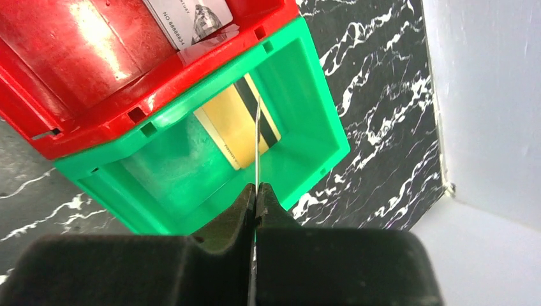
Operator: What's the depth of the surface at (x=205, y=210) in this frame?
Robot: 25.3 centimeters.
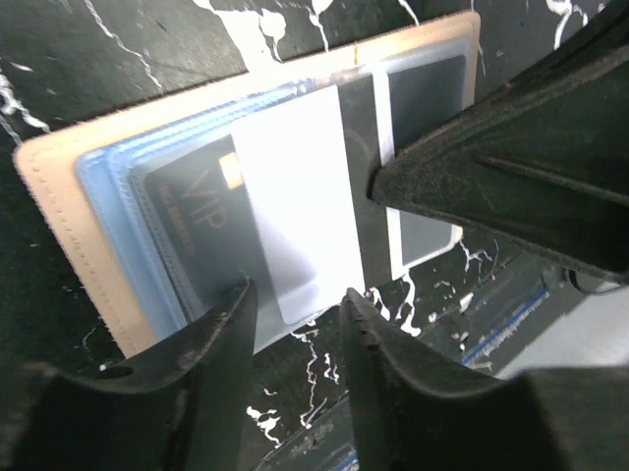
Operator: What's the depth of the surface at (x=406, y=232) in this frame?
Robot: 18.6 centimeters.
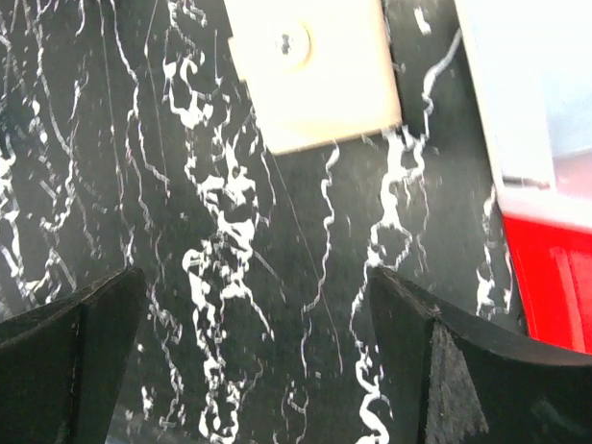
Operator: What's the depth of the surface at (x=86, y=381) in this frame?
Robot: 10.0 centimeters.
